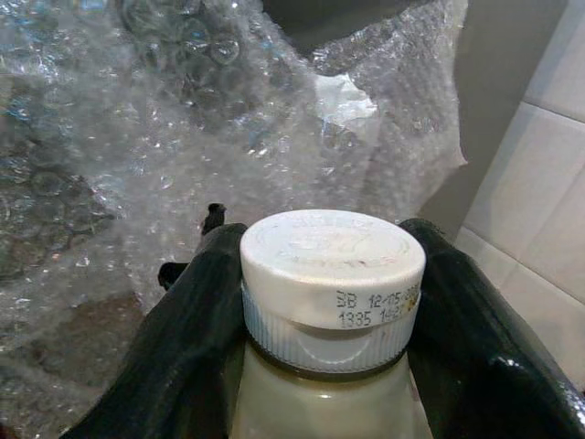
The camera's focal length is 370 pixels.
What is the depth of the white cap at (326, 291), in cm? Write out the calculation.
True size ≈ 3.1 cm
Edge pixels: (244, 291), (419, 291)
Apparent size = 419 − 244 = 175 px
Depth = focal length × true size / apparent size = 370 × 3.1 / 175 = 6.6 cm
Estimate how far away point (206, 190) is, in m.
0.149
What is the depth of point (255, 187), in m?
0.163
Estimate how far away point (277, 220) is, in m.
0.087
